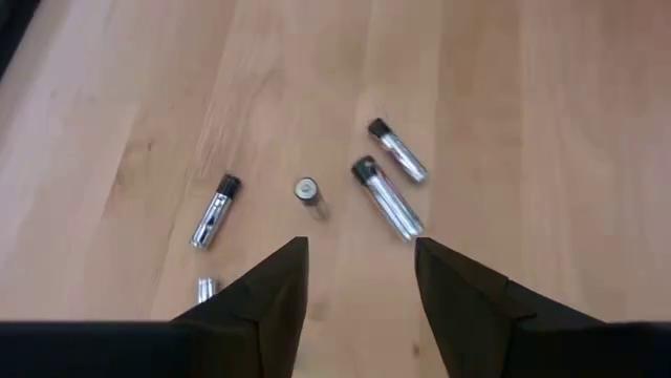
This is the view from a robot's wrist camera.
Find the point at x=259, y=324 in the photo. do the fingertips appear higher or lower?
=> Higher
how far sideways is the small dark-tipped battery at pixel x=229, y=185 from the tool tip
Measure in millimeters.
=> 71 mm to the left
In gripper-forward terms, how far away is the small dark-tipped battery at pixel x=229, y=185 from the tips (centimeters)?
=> Around 8.2 cm
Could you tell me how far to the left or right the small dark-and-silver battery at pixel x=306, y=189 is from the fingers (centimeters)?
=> 2.4 cm to the left
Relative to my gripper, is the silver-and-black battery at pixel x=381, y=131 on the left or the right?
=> Right
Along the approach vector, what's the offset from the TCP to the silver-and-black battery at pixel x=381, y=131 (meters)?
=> Around 0.092 m
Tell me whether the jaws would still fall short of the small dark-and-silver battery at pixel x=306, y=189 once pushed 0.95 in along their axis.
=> Yes
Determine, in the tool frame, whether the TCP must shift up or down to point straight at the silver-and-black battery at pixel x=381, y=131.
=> Up
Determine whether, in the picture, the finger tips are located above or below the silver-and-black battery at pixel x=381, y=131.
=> Below
